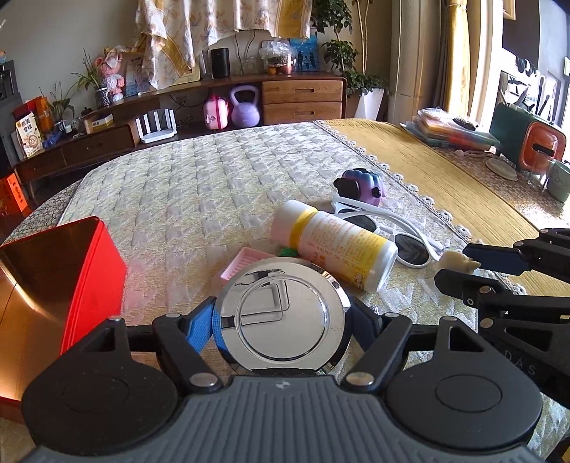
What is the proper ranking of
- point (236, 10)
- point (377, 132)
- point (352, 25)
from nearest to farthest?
point (377, 132), point (236, 10), point (352, 25)

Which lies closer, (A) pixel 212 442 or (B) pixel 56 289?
(A) pixel 212 442

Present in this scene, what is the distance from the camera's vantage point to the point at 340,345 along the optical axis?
0.116 metres

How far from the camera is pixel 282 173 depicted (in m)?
0.377

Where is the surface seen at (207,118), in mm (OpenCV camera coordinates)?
(-441, -709, 1437)

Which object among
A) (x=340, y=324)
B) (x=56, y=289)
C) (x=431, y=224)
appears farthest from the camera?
(x=431, y=224)

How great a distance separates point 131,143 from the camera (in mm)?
1416

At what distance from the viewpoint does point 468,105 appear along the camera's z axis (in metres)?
1.238

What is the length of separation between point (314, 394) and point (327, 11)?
70.58 inches

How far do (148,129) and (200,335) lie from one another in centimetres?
180.6

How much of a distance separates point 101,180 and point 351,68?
167.3cm

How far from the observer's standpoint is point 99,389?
0.154 feet

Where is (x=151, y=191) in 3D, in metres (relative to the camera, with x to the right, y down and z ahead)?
(-0.191, -0.068, 0.356)

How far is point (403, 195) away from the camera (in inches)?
12.84

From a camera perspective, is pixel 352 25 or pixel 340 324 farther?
pixel 352 25

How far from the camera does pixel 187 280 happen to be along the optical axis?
0.229 metres

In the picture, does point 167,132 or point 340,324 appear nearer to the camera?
point 340,324

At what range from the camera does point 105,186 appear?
0.372 meters

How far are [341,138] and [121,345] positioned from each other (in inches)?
19.64

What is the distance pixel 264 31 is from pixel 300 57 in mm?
315

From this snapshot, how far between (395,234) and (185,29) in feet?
5.624

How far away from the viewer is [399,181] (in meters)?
0.354

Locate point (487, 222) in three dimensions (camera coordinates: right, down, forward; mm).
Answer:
(277, -20, 281)
